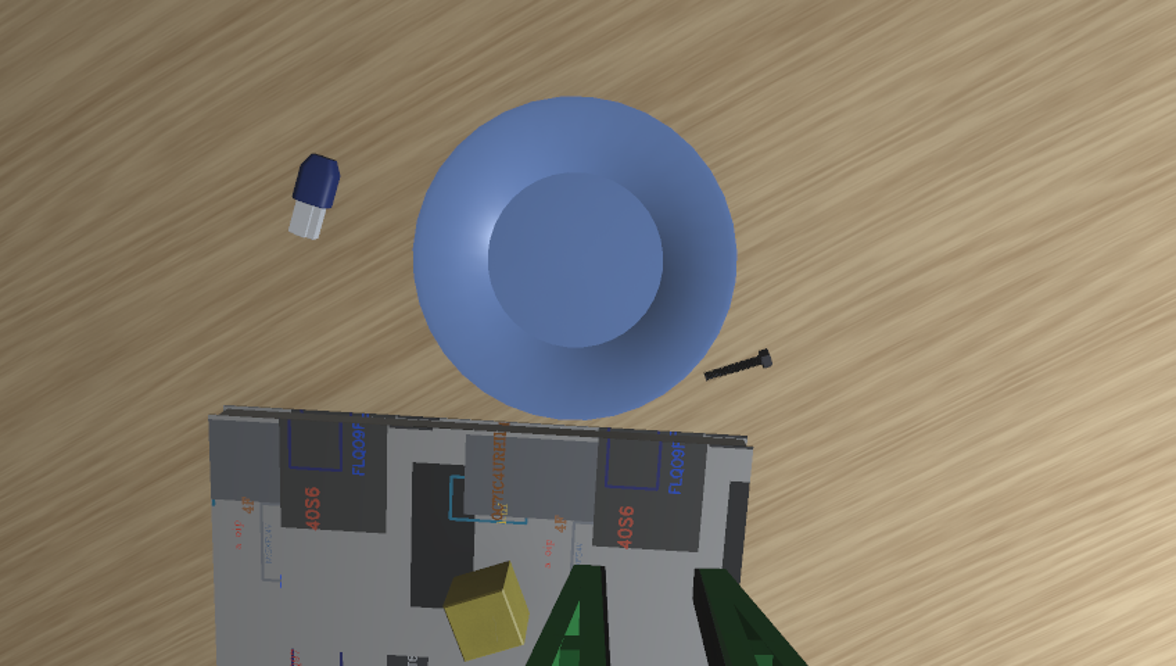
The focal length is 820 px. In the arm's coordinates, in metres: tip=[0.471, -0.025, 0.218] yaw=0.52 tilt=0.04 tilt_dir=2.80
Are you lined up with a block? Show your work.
Block: at (487, 611)
Spot straight below the gripper: (616, 288)
Offset right in the image: about -0.052 m
Offset up in the image: about -0.139 m
Image right, in the arm's axes = (cos(yaw), sin(yaw)) = (cos(0.52), sin(0.52)) = (0.868, 0.497)
Image up, in the arm's axes = (-sin(yaw), cos(yaw)) = (-0.497, 0.868)
Move = offset right * image right + offset up * image up = -0.052 * (0.868, 0.497) + (-0.139) * (-0.497, 0.868) = (0.024, -0.146) m
Target = tip + move = (0.471, -0.025) + (0.024, -0.146) = (0.495, -0.171) m
Distance to move = sqrt(0.024^2 + (-0.146)^2) = 0.148 m
Lined up (within 0.02 m)? 0.148 >= 0.02, so no
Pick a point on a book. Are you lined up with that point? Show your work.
Book: at (445, 504)
Spot straight below the gripper: (616, 288)
Offset right in the image: about -0.076 m
Offset up in the image: about -0.102 m
Image right, in the arm's axes = (cos(yaw), sin(yaw)) = (cos(0.52), sin(0.52)) = (0.868, 0.497)
Image up, in the arm's axes = (-sin(yaw), cos(yaw)) = (-0.497, 0.868)
Move = offset right * image right + offset up * image up = -0.076 * (0.868, 0.497) + (-0.102) * (-0.497, 0.868) = (-0.015, -0.126) m
Target = tip + move = (0.471, -0.025) + (-0.015, -0.126) = (0.456, -0.151) m
Distance to move = sqrt((-0.015)^2 + (-0.126)^2) = 0.127 m
Lined up (within 0.02 m)? 0.127 >= 0.02, so no
